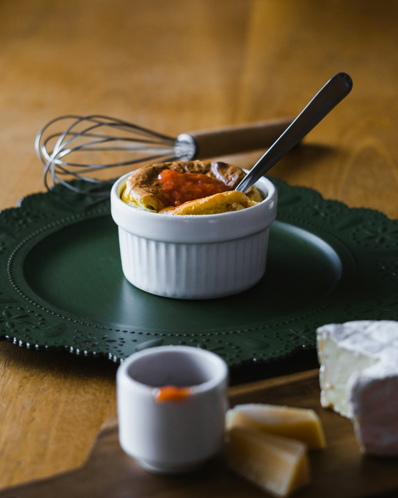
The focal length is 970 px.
> Need depth of the white ramekin from the camera. Answer in metres. Round it.
0.54 meters.
> Depth-wise, which is further back, the spoon or the wire whisk?
The wire whisk.
> What's the as-the-crow-flies distance from the wire whisk at (132, 148) to the spoon at (300, 126) (metres)? Round it.
0.19 meters.
> What's the distance from my viewpoint to the hard cheese chunk at (280, 422) (metres)? Round it.
0.42 meters.
> what depth is the small white cup at
Answer in metres. Round it.
0.40 meters.
> Now find how far the hard cheese chunk at (280, 422) is from the white ramekin at (194, 247). Answer in metres. Round it.
0.15 meters.
> In the actual world, the surface at (252, 312) is how far from the surface at (201, 328) (metres)? Round it.
0.03 meters.
> I need to know: is the surface at (43, 366) nearer the camera than the surface at (34, 274) is?
Yes.
